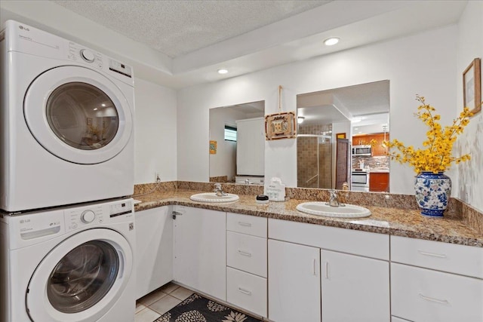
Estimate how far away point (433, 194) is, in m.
1.453
